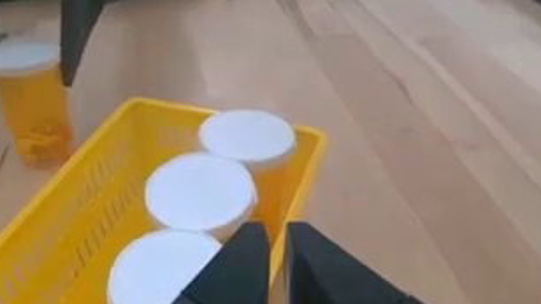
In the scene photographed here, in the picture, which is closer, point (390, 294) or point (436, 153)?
point (390, 294)

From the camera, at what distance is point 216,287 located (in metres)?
0.076

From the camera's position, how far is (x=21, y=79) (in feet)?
1.075

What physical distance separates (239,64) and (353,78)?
0.093m

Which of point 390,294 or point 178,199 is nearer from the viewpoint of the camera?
point 390,294

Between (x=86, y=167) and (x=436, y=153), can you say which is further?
(x=436, y=153)

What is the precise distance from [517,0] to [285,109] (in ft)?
1.017

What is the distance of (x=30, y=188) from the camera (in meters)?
0.337

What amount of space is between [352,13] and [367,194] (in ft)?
0.870

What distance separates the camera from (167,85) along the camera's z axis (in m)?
0.440

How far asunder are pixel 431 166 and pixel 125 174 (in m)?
0.189

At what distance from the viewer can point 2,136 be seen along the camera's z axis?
0.382m

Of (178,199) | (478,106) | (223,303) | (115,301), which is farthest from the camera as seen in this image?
(478,106)

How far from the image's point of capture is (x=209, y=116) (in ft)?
1.014

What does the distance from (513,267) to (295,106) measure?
18.4 cm

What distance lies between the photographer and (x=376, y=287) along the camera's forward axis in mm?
78

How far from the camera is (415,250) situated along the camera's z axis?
309 mm

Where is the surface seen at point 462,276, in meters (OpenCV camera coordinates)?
(0.098, 0.064, 0.297)

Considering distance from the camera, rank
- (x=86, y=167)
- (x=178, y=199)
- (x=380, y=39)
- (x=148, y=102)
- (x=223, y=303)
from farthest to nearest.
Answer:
(x=380, y=39), (x=148, y=102), (x=86, y=167), (x=178, y=199), (x=223, y=303)

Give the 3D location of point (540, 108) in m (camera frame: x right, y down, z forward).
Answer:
(0.192, -0.031, 0.423)

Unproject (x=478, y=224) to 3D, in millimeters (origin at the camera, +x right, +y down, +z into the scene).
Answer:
(115, 40, 326)

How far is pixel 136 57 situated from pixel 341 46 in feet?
0.576

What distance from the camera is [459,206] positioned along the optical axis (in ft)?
1.105
